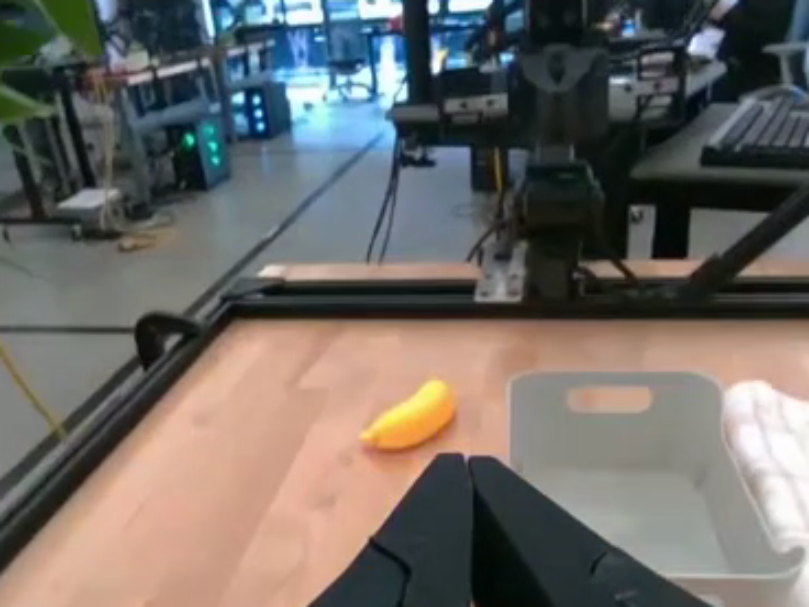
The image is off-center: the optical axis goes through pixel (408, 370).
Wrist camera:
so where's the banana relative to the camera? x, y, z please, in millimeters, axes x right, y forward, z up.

(5, 551, -37)

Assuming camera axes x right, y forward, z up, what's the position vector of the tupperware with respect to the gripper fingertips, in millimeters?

(152, 381, -57)

